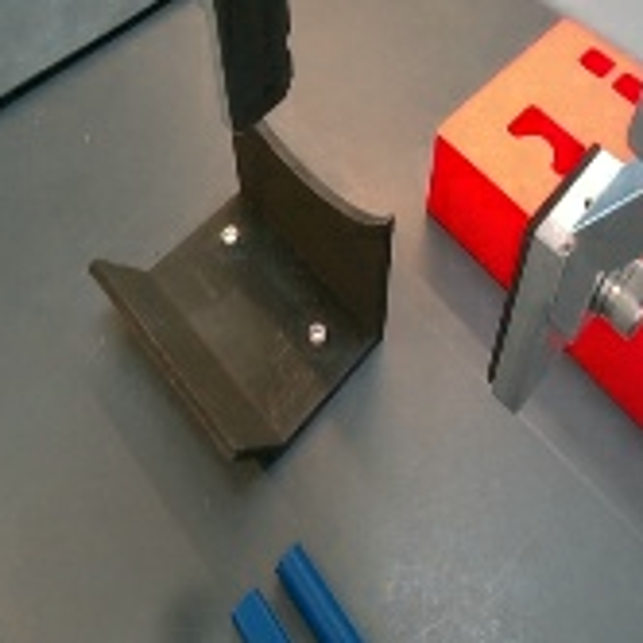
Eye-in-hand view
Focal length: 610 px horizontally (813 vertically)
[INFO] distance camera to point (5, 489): 307 mm
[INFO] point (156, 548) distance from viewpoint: 292 mm
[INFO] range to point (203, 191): 396 mm
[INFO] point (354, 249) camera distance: 310 mm
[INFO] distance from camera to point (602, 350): 314 mm
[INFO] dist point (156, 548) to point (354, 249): 147 mm
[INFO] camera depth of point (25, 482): 309 mm
